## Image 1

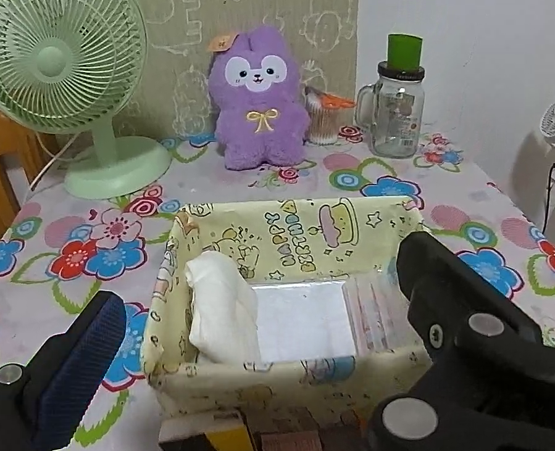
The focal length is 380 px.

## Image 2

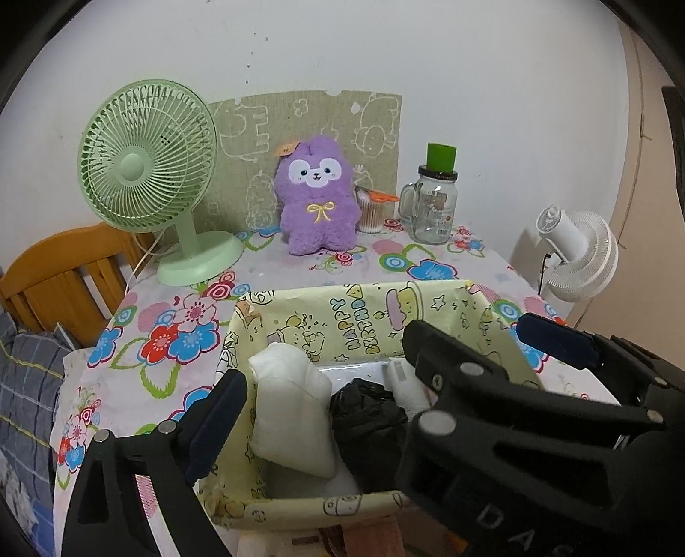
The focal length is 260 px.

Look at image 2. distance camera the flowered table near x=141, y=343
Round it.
0.27 m
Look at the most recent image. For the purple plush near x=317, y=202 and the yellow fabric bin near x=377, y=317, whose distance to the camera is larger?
the purple plush
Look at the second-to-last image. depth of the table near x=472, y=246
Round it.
0.40 m
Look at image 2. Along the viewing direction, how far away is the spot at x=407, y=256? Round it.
0.43 m
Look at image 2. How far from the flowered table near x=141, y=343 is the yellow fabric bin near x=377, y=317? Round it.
0.30 m
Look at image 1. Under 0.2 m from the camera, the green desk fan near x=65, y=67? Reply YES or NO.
NO
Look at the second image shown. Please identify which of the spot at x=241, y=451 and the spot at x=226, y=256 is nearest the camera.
the spot at x=241, y=451
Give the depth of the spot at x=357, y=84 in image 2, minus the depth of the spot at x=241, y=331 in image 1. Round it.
0.11 m
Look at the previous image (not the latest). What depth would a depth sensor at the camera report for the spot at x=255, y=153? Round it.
0.53 m
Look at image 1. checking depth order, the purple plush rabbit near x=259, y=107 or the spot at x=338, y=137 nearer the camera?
the purple plush rabbit near x=259, y=107
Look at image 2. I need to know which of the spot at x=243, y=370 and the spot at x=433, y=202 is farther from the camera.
the spot at x=433, y=202
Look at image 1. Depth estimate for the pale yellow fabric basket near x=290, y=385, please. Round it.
0.19 m
